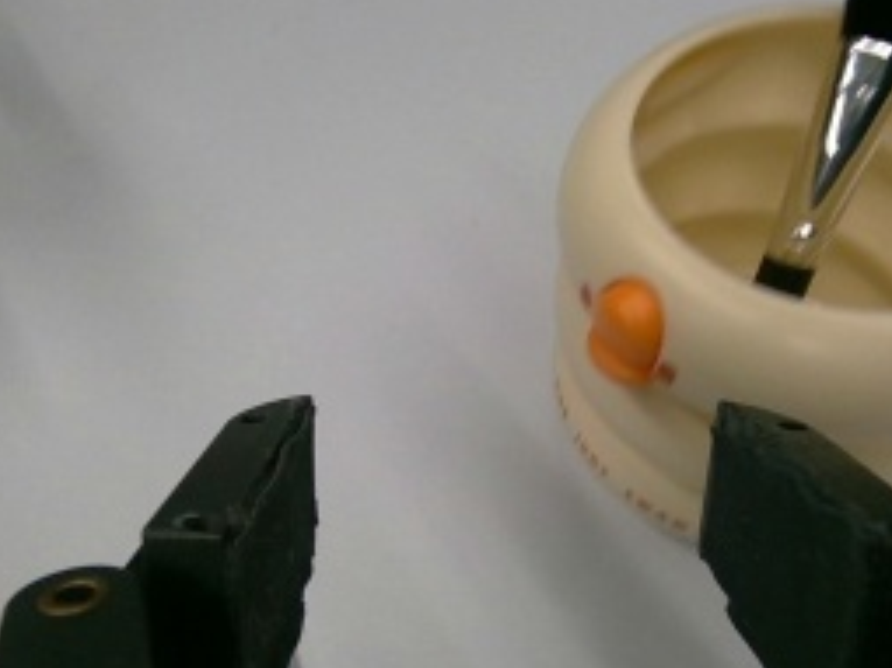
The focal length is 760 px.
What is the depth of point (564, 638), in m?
0.20
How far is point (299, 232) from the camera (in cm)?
28.2
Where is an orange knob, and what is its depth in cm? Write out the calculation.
Pixel: (627, 330)
Endpoints: (620, 378), (633, 277)
Apparent span = √((633 − 620)² + (378 − 277)²) = 102 px
Real span ≈ 2.0 cm
Distance from the camera = focal length × real span ÷ apparent span = 760 × 2.0 ÷ 102 = 14.9 cm
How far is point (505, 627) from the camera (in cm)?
20.2
